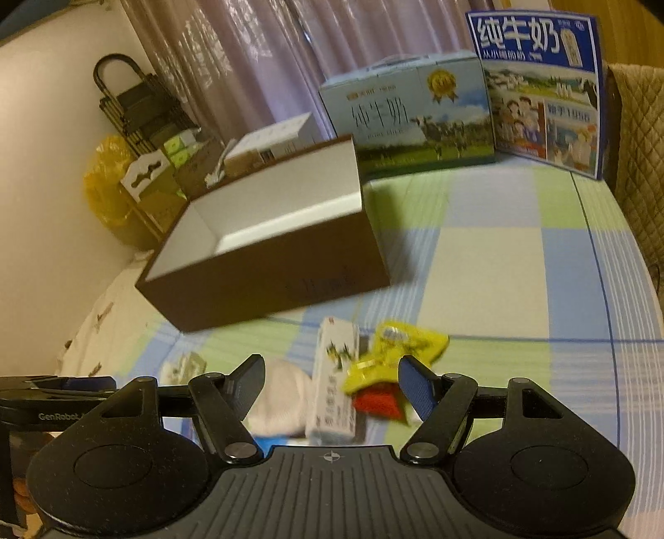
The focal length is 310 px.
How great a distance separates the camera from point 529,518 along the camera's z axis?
3.3 centimetres

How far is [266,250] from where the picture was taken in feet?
1.093

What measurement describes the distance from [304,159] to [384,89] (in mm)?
182

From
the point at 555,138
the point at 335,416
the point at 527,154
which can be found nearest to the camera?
the point at 335,416

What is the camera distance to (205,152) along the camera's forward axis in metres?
1.251

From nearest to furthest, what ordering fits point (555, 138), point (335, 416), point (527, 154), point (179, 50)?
point (335, 416), point (555, 138), point (527, 154), point (179, 50)

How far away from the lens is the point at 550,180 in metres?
0.395

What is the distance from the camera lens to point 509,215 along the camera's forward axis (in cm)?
38.1

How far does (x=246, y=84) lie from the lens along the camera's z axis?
4.556ft

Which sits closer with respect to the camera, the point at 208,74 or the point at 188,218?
the point at 188,218

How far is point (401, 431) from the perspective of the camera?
253 mm

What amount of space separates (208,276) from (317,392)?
20.2cm

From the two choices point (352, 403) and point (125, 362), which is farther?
point (125, 362)

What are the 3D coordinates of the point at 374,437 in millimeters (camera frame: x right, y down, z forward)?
(38, 137, 258)

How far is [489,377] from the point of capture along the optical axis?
0.835 ft

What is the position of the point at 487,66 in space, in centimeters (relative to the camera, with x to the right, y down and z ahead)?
(26.1, -37.2, 37.7)

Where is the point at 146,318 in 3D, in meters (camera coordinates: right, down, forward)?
(-0.741, 0.126, 1.075)

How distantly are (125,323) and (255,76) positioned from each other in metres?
1.385

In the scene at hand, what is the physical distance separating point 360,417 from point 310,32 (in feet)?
4.957

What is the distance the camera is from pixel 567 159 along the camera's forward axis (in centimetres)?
37.8

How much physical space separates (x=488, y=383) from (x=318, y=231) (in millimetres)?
225

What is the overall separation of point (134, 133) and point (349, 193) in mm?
1625
